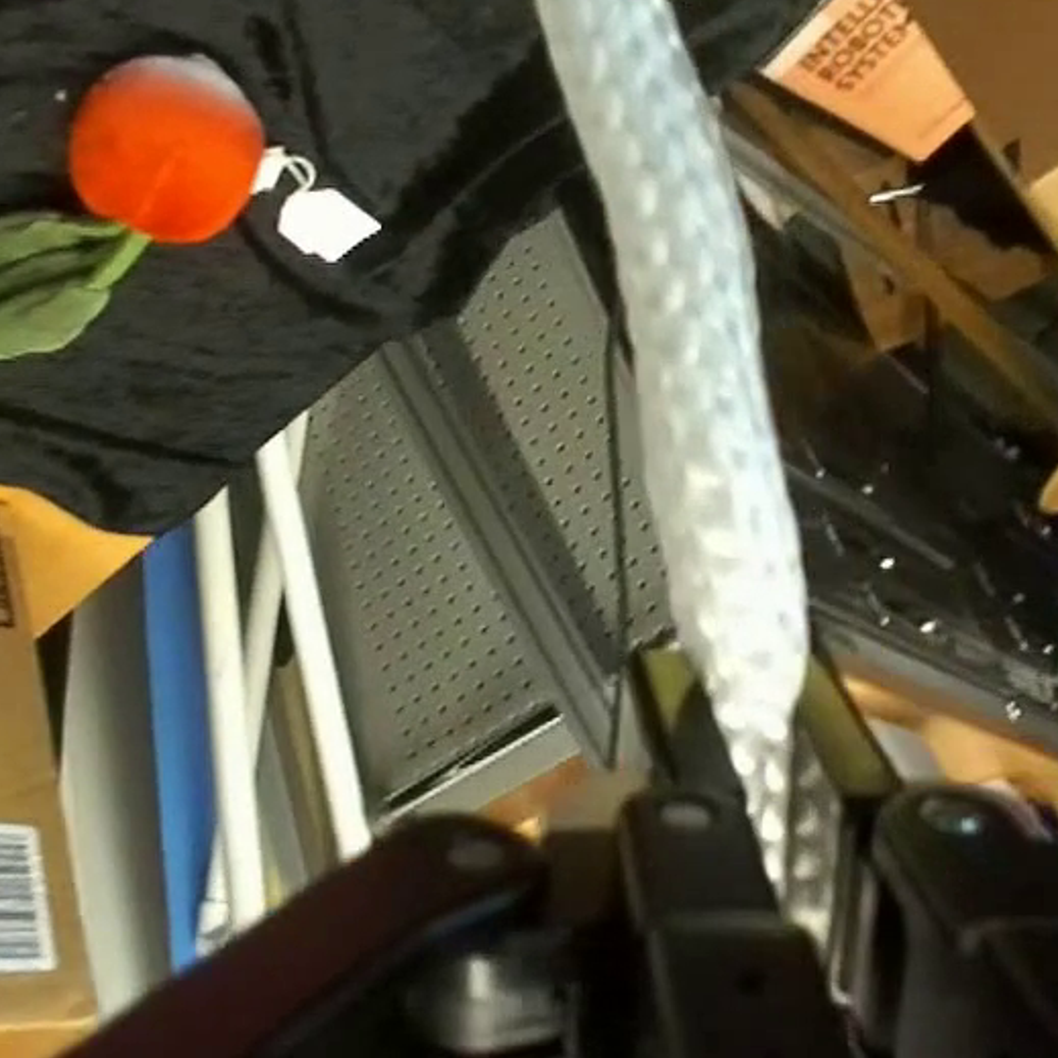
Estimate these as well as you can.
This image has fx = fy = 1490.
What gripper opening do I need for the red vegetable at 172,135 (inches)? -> about 3.1in
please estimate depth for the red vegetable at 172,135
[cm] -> about 61.1cm
